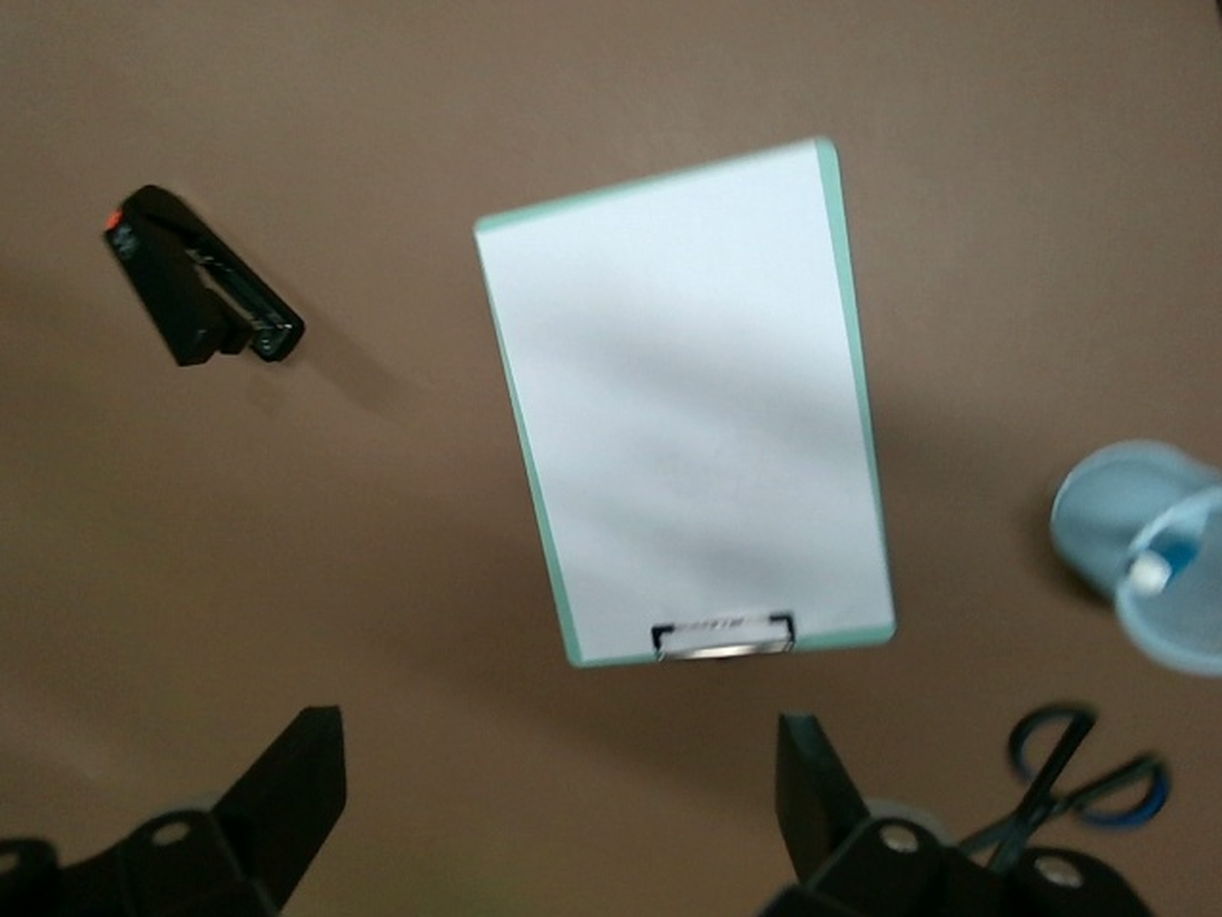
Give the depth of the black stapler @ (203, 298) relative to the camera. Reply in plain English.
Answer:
Maybe 0.444 meters.
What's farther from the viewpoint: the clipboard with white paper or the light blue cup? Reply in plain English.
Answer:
The clipboard with white paper.
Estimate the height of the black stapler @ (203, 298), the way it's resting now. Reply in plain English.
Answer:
It stands 0.089 meters high.
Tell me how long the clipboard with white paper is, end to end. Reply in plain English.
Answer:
Roughly 0.308 meters at its longest.
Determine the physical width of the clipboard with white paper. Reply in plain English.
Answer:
roughly 0.220 meters
